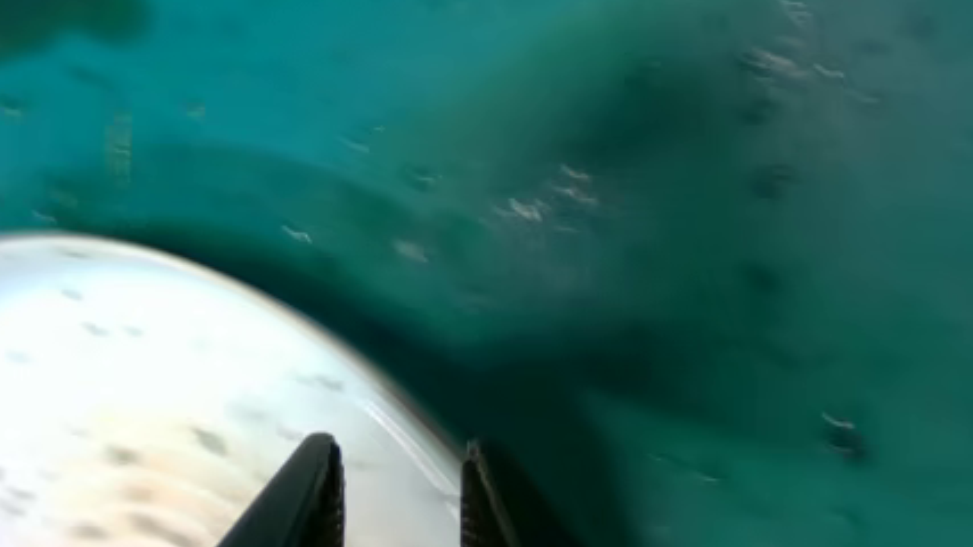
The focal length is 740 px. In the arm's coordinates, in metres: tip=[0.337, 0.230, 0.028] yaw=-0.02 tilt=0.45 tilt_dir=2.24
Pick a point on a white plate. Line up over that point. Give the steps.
White plate: pixel (58, 388)
Going straight down, the gripper lands at: (453, 396)
Gap right in the image: about -0.074 m
Gap up in the image: about -0.004 m
Image right, in the arm's axes = (cos(yaw), sin(yaw)) = (cos(-0.02), sin(-0.02)) = (1.000, -0.020)
Image up, in the arm's axes = (-sin(yaw), cos(yaw)) = (0.020, 1.000)
Move = gap right * image right + gap up * image up = -0.074 * (1.000, -0.020) + (-0.004) * (0.020, 1.000) = (-0.074, -0.003) m
Goal = tip + move = (0.337, 0.230) + (-0.074, -0.003) = (0.263, 0.227) m
Length of the move = sqrt((-0.074)^2 + (-0.003)^2) = 0.074 m
Lined up before the move (within 0.02 m)? 0.074 >= 0.02, so no
